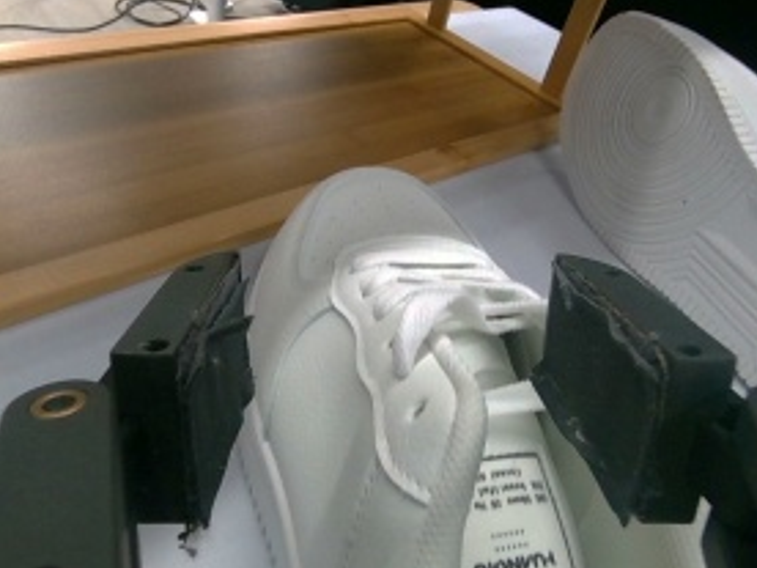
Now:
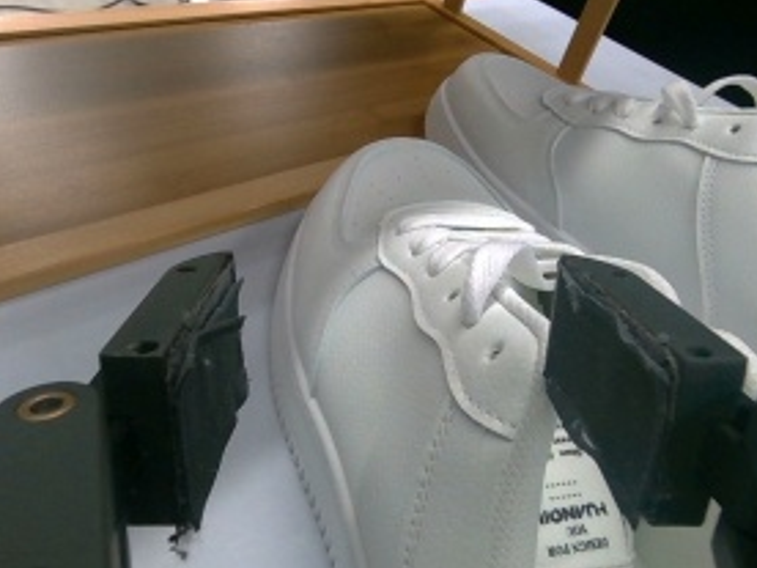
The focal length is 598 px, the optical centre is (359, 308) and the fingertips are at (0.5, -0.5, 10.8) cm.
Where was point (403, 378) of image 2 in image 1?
[344, 428]
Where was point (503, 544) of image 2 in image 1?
out of view
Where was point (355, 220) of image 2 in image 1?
[313, 256]
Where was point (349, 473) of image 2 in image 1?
[296, 521]
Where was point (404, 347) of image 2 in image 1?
[348, 393]
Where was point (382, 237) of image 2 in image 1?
[336, 275]
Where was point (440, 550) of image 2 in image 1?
out of view
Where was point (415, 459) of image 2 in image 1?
[345, 516]
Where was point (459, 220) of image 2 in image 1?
[414, 257]
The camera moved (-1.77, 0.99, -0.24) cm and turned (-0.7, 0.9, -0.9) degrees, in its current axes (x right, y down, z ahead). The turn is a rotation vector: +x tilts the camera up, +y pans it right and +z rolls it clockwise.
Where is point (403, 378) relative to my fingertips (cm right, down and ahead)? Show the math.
Same point in image 1: (344, 428)
Lens distortion: small
Corrected for the turn = (344, 428) rotated by (0.7, -0.9, 0.9) degrees = (333, 420)
Disparity in x = 333 - 403 = -70 px
Pixels from centre = 333 - 359 = -26 px
Depth = (focal length * move right - pixels from centre * move ahead) / disparity = (598 * (-1.77) - (-26) * (-0.24)) / (-70) = (-1058.46 - 6.24) / (-70) = -1064.7 / (-70) = 15.2 cm
Right of the camera = (x - centre x) * depth / focal length = (403 - 359) * 15.2 / 598 = 1.1 cm
Down from the camera = (y - centre y) * depth / focal length = (378 - 308) * 15.2 / 598 = 1.8 cm
From the fingertips = (right, down, depth) - fingertips = (1.1, 1.8, 15.2) - (0.5, -0.5, 10.8) = (0.6, 2.3, 4.4) cm
Between the fingers? no
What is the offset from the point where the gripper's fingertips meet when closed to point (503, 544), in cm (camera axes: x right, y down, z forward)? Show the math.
Same point in image 1: out of view, so can't triangulate
Depth by eye: about 10.5 cm
Right of the camera = (x - centre x) * depth / focal length = (503 - 359) * 10.5 / 598 = 2.5 cm
Down from the camera = (y - centre y) * depth / focal length = (544 - 308) * 10.5 / 598 = 4.1 cm
From the fingertips = (right, down, depth) - fingertips = (2.5, 4.1, 10.5) - (0.5, -0.5, 10.8) = (2.0, 4.6, -0.3) cm
Between the fingers? no
